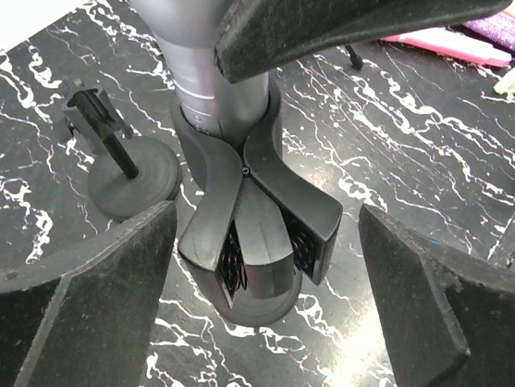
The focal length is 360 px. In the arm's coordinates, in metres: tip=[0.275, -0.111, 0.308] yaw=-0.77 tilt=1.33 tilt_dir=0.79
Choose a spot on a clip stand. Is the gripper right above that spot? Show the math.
Clip stand: pixel (135, 173)
Going straight down, the gripper lands at: (266, 212)
Error right in the picture ≈ -0.151 m
Error up in the picture ≈ 0.136 m
Picture right, in the arm's axes = (cos(yaw), sin(yaw)) = (cos(-0.77), sin(-0.77)) = (0.718, -0.696)
Picture up, in the arm's axes = (-sin(yaw), cos(yaw)) = (0.696, 0.718)
Move = error right × picture right + error up × picture up = -0.151 × (0.718, -0.696) + 0.136 × (0.696, 0.718) = (-0.014, 0.203) m
Target = tip + move = (0.275, -0.111) + (-0.014, 0.203) = (0.261, 0.092) m
Distance to move = √((-0.014)² + 0.203²) = 0.203 m
Lined up (within 0.02 m)? 0.203 ≥ 0.02, so no
